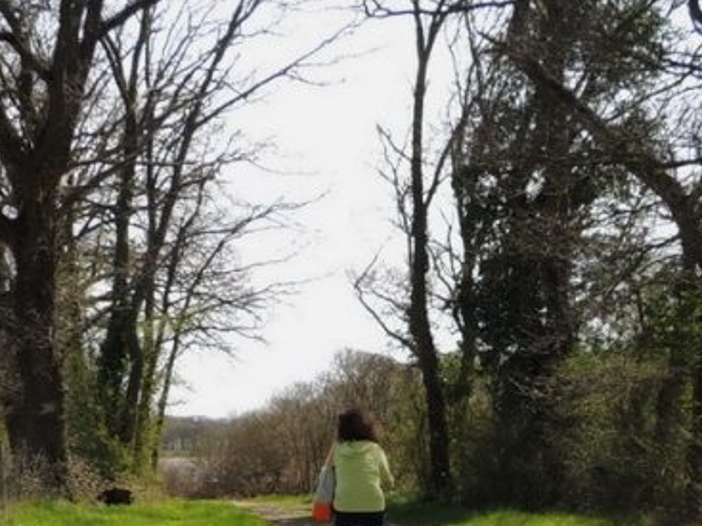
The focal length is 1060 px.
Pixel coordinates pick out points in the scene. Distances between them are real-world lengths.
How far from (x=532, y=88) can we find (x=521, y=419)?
770 centimetres

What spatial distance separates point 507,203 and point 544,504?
248 inches

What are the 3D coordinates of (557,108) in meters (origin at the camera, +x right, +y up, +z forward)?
(3.07, 2.28, 15.83)

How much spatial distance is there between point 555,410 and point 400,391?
1315 cm

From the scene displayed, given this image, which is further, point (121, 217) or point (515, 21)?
point (121, 217)

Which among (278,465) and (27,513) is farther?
(278,465)

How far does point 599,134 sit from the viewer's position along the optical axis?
1393 centimetres

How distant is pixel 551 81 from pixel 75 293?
12858 mm

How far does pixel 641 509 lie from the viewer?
53.9 feet

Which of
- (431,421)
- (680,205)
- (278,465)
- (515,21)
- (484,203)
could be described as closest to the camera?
(680,205)

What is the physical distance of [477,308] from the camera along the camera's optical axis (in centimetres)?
2501

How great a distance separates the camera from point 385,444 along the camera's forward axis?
102 feet

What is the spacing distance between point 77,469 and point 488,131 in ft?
33.8

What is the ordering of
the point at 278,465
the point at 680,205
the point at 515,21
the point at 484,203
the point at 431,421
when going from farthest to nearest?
the point at 278,465 → the point at 431,421 → the point at 484,203 → the point at 515,21 → the point at 680,205

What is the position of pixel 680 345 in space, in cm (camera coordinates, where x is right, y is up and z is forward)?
(487, -122, 1549)

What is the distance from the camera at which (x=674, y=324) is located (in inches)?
616

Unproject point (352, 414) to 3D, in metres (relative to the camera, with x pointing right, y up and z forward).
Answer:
(0.02, -1.44, 9.99)

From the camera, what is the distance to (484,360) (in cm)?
2492

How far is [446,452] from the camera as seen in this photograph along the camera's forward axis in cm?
2752

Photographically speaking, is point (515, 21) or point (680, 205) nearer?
point (680, 205)

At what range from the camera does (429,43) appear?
29.1 metres

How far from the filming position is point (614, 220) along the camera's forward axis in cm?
1523

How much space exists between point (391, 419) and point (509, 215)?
41.6 feet
